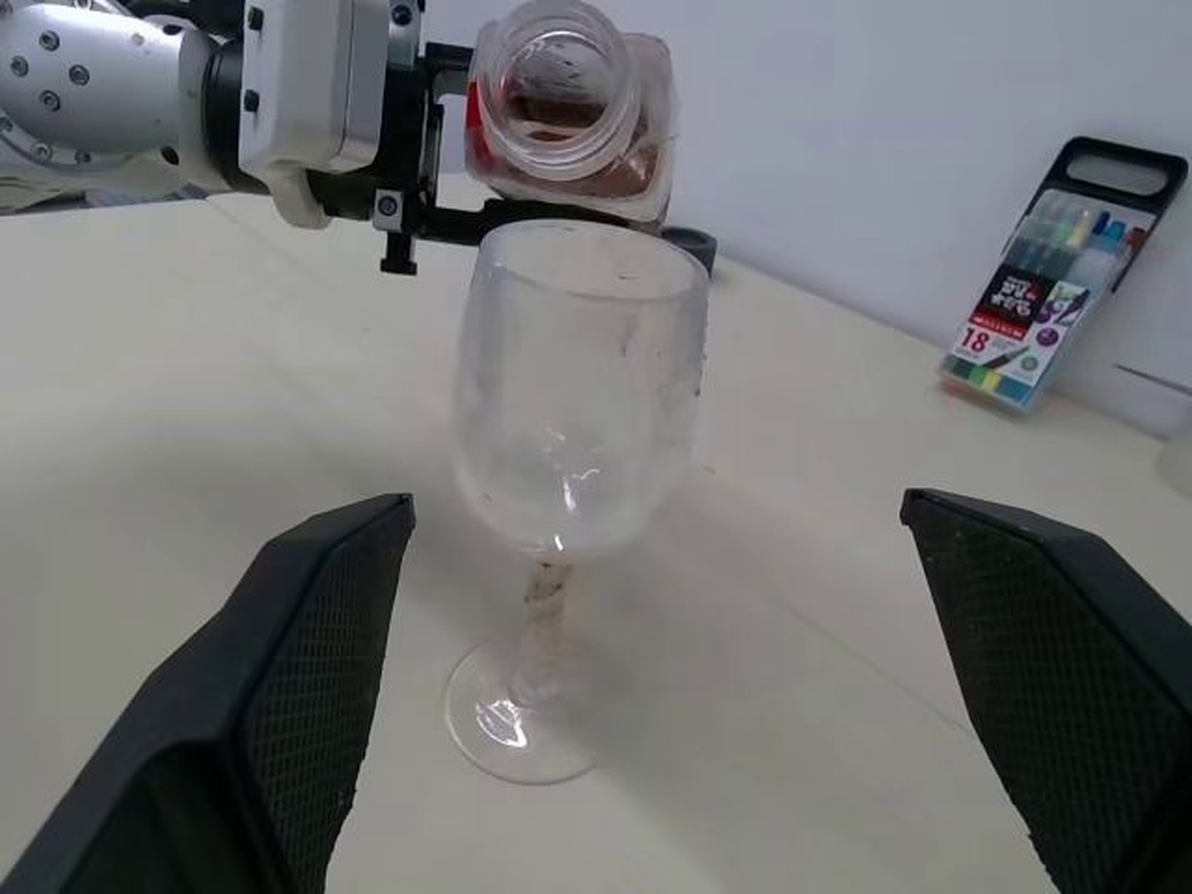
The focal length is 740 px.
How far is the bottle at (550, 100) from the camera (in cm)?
21.3
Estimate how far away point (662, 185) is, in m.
0.23
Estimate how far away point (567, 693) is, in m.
0.29
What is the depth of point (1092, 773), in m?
0.07
